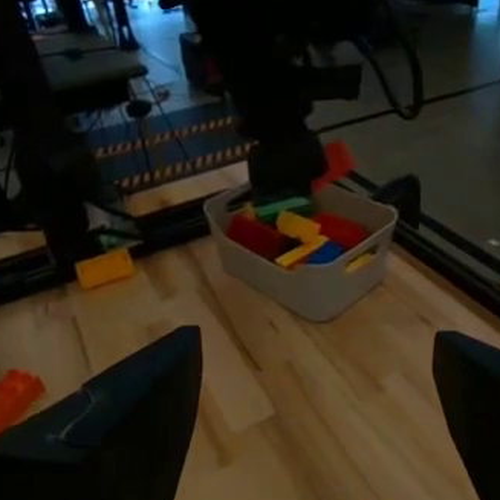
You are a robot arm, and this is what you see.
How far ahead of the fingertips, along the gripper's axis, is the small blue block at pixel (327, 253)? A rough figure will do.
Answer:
16in more.
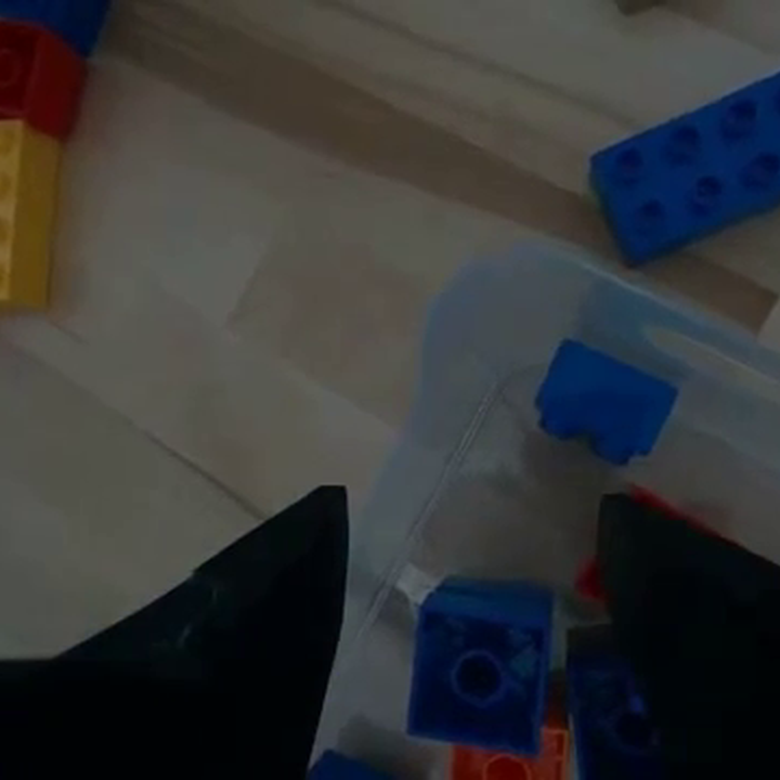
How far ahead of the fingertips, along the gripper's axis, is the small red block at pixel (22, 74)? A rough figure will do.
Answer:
7in more.
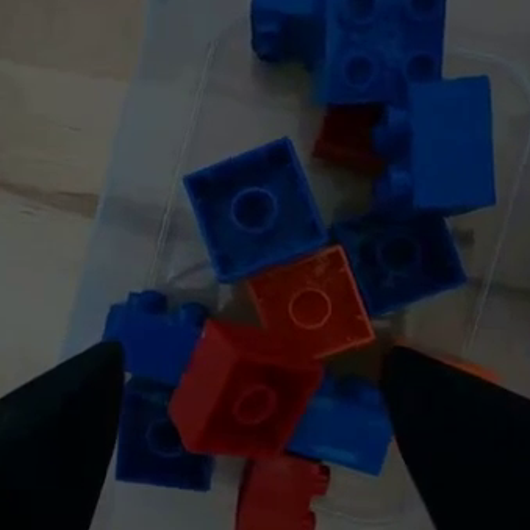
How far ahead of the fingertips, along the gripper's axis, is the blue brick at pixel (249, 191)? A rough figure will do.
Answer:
2in more.
